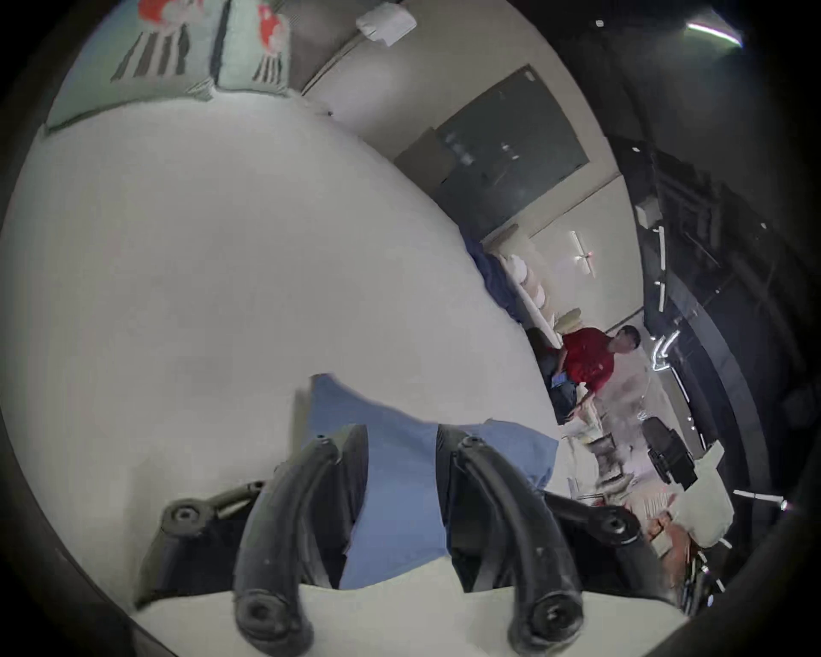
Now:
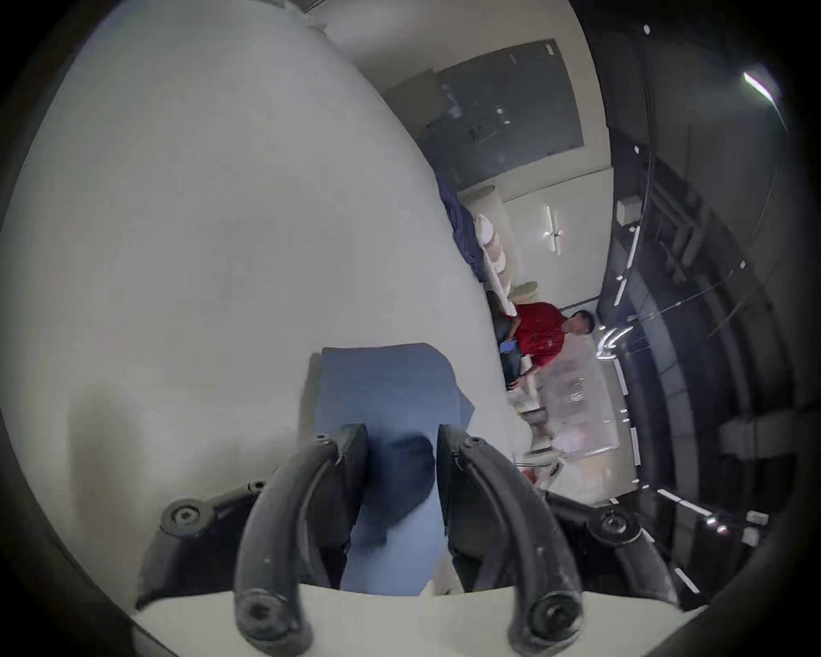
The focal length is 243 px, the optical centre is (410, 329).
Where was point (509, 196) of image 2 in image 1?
[533, 230]
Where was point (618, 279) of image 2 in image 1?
[657, 283]
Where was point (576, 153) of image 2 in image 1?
[584, 171]
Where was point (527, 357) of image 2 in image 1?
[581, 385]
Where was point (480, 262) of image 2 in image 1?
[516, 303]
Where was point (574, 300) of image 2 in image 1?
[620, 317]
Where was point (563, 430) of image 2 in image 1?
[632, 454]
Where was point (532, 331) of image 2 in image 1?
[580, 359]
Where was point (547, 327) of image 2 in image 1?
[594, 351]
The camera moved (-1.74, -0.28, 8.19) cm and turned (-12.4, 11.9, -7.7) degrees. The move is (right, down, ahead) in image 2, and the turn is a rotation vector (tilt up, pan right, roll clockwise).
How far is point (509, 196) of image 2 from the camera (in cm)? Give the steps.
Same point in image 1: (533, 230)
Lens distortion: too large to triangulate
Estimated depth ≈ 274.7 cm
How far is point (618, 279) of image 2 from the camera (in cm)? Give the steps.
Same point in image 1: (657, 283)
Lens distortion: too large to triangulate
Estimated depth ≈ 357.0 cm
